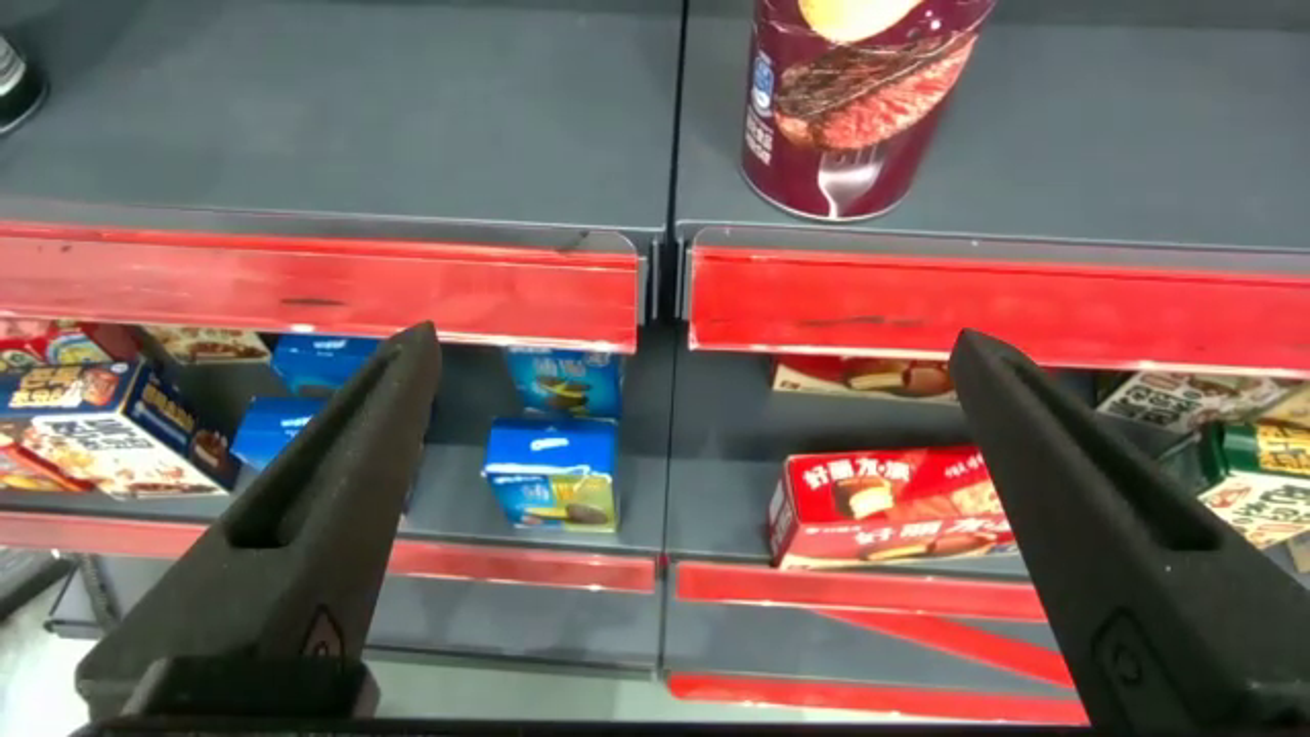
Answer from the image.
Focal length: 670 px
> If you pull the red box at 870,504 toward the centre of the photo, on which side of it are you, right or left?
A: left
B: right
A
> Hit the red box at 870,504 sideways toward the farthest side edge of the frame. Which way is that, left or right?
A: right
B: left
B
